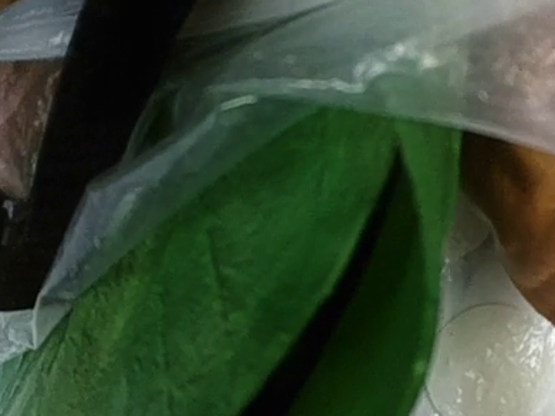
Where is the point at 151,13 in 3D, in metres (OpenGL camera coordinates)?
(-0.012, 0.017, -0.039)

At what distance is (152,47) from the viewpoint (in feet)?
0.14

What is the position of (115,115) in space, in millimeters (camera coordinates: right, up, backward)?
(-17, 10, -49)

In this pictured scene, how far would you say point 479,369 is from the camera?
95 millimetres

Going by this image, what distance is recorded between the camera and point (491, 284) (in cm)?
9.7

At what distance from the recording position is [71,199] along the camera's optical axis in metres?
0.06

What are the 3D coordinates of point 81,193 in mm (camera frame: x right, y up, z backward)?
(-24, 2, -55)

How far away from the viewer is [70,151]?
51 mm

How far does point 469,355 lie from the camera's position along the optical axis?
9.6 cm

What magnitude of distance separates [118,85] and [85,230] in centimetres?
2.2

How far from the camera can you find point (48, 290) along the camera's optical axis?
6.5 centimetres

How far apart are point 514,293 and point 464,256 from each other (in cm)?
1.4

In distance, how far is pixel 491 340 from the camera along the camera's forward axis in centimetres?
9.5

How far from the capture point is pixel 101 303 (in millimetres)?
64
